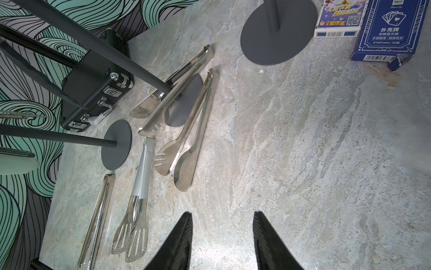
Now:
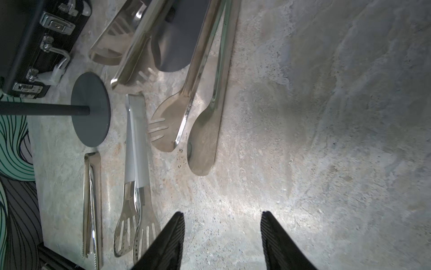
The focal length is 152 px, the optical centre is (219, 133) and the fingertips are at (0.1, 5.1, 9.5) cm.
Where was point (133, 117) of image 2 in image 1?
[146, 151]
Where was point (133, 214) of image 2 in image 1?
[130, 222]
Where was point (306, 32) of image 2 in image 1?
[242, 117]
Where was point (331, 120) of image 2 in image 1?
[251, 162]
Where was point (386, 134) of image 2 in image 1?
[274, 171]
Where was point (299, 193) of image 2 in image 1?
[236, 205]
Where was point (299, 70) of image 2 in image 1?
[238, 135]
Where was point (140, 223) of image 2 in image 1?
[134, 229]
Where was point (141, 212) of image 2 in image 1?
[137, 220]
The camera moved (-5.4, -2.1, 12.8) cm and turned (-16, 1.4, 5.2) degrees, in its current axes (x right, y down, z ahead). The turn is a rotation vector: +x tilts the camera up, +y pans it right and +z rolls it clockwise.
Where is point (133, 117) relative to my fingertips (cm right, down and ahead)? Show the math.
Match in image 1: (146, 151)
Lens distortion: small
With the camera's turn undone = (146, 151) rotated by (16, -1.4, -5.2) degrees = (141, 115)
Parallax in x = 141 - 133 = 8 px, too small to triangulate
Estimated depth ≈ 23.4 cm
Right of the camera = (x - centre x) × depth / focal length = (133 - 219) × 23.4 / 152 = -13.2 cm
Down from the camera = (y - centre y) × depth / focal length = (117 - 133) × 23.4 / 152 = -2.5 cm
From the fingertips = (right, down, depth) - fingertips = (-13.2, -2.5, 23.4) - (0.1, 5.1, 9.5) = (-13.3, -7.6, 13.9) cm
Would the fingertips close on that exact spot? no
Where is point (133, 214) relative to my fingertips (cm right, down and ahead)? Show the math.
Match in image 1: (130, 222)
Lens distortion: small
With the camera's turn undone = (130, 222) rotated by (16, -1.4, -5.2) degrees = (141, 179)
Parallax in y = 179 - 214 = -35 px
Pixels from centre = 179 - 133 = 46 px
Depth = (focal length × move down - pixels from centre × move ahead) / parallax = (152 × (-2.1) - 46 × 12.8) / (-35) = (-319.2 - 588.8) / (-35) = -908 / (-35) = 25.9 cm
Right of the camera ≈ -14.7 cm
Down from the camera ≈ 12.9 cm
From the fingertips = (right, down, depth) - fingertips = (-14.7, 12.9, 25.9) - (0.1, 5.1, 9.5) = (-14.8, 7.8, 16.4) cm
Would the fingertips close on that exact spot? no
